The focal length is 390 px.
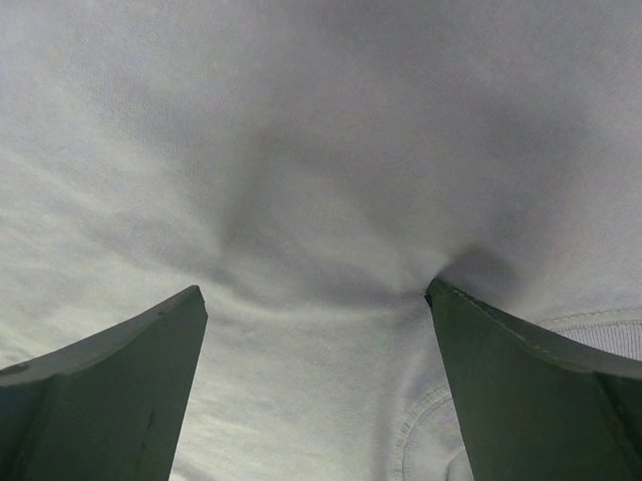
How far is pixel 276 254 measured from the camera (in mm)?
158

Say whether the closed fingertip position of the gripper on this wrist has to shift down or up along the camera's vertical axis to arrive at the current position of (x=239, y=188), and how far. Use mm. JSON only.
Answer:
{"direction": "up", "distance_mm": 39}

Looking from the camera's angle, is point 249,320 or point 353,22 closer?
point 353,22

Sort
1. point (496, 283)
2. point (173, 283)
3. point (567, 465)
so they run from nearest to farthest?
point (567, 465) < point (496, 283) < point (173, 283)

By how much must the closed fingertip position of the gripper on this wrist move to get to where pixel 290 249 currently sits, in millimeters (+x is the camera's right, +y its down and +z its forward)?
(-11, -16, 7)

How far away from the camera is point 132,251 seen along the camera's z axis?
17.1 cm

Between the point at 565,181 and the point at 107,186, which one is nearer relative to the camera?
the point at 565,181

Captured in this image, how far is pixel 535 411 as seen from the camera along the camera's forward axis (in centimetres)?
7.9

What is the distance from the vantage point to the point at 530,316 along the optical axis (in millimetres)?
149

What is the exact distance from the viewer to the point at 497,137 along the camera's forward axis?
0.126 metres

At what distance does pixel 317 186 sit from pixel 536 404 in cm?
9.6

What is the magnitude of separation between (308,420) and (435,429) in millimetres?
61

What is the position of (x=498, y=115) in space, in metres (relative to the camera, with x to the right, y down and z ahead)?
(0.056, -0.041, 0.123)

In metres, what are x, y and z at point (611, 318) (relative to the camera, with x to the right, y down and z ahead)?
(0.107, 0.027, 0.143)

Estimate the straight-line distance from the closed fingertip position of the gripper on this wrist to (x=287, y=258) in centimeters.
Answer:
2.0

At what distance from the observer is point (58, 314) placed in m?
0.196

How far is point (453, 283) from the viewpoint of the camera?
149mm

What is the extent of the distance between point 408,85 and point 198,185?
8.6cm

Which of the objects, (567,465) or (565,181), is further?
(565,181)

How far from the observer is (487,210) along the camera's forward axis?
136mm

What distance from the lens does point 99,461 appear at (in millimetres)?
79

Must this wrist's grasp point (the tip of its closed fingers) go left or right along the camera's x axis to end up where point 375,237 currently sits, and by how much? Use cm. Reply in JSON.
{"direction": "right", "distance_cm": 2.2}

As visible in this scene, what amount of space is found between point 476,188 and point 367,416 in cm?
11.7

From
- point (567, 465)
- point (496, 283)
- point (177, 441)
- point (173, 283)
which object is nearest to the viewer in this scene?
point (567, 465)

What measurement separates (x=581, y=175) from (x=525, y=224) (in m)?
0.023

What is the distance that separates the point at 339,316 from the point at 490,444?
0.253ft

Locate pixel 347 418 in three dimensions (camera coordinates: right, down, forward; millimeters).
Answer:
(12, 83, 187)
